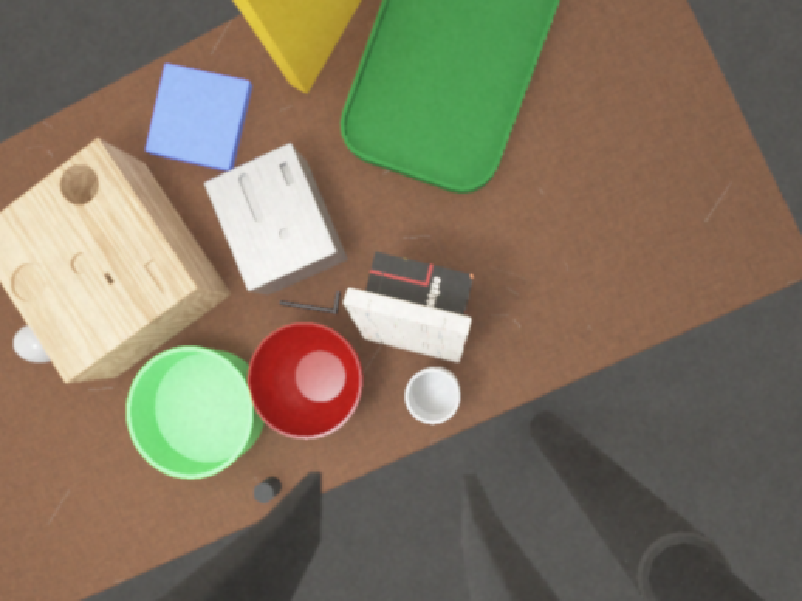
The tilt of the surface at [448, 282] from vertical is 90°.
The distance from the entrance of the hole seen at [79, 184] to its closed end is 1.4 inches.
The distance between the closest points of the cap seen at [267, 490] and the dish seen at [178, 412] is 1.4 inches.
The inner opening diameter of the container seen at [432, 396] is 1.9 inches.
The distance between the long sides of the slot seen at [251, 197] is 0.5 inches.
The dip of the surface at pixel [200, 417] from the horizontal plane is 0°.
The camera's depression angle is 81°.
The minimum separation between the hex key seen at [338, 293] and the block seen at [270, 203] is 0.4 inches.
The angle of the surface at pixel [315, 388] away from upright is 90°.
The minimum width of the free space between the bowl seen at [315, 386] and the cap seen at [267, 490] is 2.7 inches.
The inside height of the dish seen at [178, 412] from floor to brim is 1.3 inches.
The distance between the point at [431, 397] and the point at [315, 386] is 4.9 inches.
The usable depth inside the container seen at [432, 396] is 1.7 inches.
